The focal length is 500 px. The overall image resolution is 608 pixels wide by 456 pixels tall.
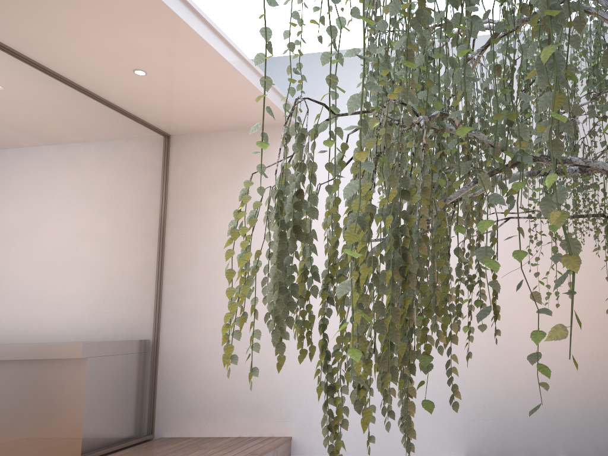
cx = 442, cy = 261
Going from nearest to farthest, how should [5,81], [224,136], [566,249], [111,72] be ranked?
[566,249] < [5,81] < [111,72] < [224,136]

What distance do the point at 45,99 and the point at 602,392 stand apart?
4.11 m

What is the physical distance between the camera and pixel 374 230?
3874 millimetres

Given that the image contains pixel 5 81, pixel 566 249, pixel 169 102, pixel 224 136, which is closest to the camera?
pixel 566 249

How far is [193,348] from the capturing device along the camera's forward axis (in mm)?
3957

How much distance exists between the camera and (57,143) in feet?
10.3

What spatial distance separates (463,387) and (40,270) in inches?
110

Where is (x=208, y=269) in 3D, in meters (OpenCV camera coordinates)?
(-1.90, 0.06, 4.02)

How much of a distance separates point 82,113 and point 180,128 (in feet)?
2.57

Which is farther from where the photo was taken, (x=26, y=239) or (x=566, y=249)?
(x=26, y=239)

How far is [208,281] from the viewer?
4.01 meters

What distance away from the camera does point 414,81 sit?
2.60 ft

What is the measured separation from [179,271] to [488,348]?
2571mm

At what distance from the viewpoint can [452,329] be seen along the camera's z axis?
1.04m

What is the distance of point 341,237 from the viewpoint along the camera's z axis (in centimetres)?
390

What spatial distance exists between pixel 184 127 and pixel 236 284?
4.46 feet

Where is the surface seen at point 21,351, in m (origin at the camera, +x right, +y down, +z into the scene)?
(-2.43, 0.52, 2.88)

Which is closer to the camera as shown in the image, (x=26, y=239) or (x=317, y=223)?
(x=26, y=239)

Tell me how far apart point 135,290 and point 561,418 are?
10.9 feet

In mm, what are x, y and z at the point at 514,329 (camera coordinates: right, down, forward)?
(521, 497, 3649)

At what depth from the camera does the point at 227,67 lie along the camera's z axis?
3157 mm

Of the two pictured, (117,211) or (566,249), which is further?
(117,211)

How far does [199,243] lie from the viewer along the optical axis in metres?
4.05
